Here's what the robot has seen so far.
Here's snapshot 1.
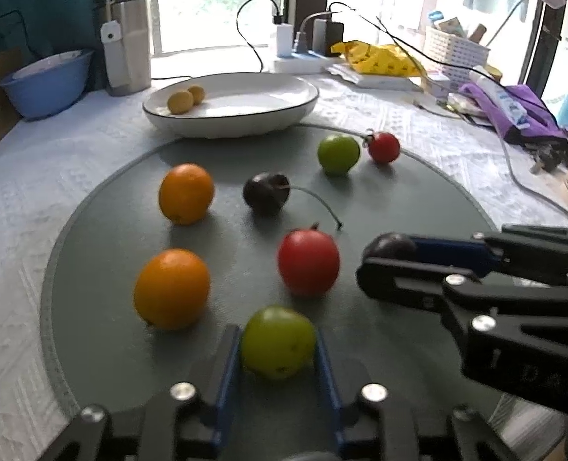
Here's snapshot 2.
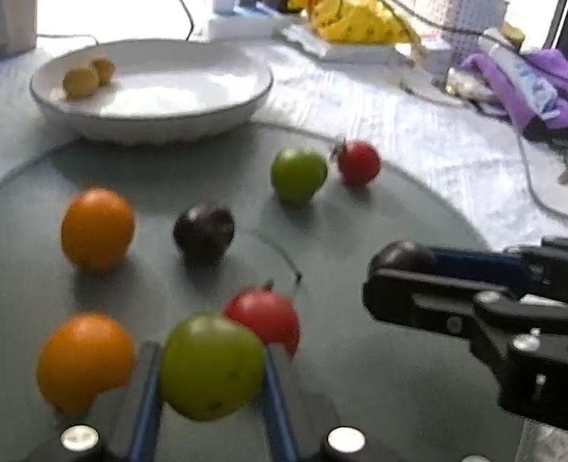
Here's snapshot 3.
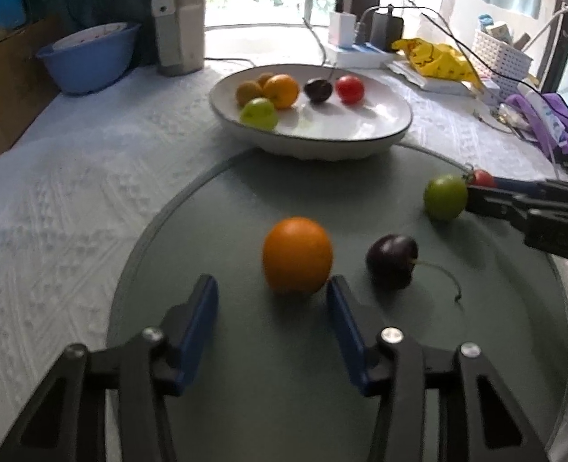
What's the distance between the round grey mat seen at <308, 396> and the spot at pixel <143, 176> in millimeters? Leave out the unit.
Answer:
177
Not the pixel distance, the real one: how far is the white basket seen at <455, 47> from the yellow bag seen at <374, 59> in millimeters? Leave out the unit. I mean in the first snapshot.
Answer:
168
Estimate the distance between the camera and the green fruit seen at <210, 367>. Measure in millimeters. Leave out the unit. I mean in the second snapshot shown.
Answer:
98
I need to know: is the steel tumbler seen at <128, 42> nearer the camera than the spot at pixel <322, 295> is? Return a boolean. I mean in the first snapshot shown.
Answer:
false
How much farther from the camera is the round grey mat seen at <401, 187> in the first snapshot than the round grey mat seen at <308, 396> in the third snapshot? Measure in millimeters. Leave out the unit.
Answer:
115
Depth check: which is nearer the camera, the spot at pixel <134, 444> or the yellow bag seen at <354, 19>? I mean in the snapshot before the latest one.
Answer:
spot at pixel <134, 444>
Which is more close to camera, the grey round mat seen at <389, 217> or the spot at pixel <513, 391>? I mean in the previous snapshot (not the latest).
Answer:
spot at pixel <513, 391>
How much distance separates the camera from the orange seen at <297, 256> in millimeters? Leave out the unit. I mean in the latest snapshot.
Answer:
112
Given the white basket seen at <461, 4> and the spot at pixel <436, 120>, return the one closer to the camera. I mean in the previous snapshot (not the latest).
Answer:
spot at pixel <436, 120>
